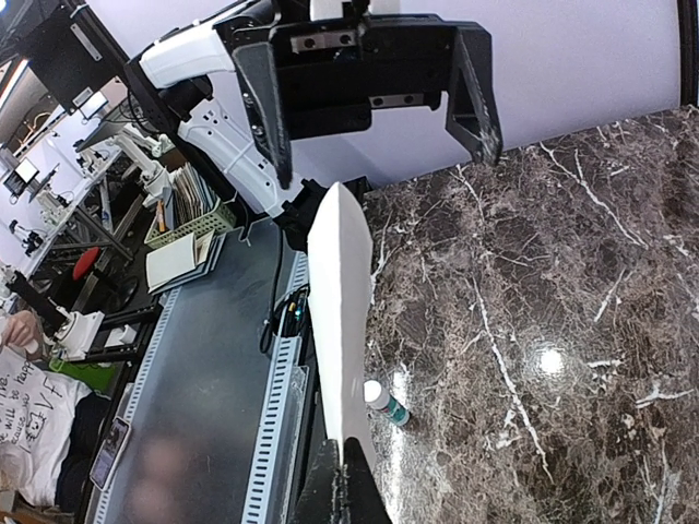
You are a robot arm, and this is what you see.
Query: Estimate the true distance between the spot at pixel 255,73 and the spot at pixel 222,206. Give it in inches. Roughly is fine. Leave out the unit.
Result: 28
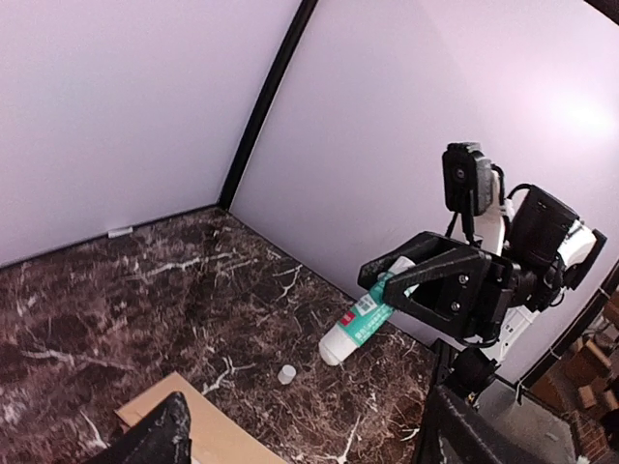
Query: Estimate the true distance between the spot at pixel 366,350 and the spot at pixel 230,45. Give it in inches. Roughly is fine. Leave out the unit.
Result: 28
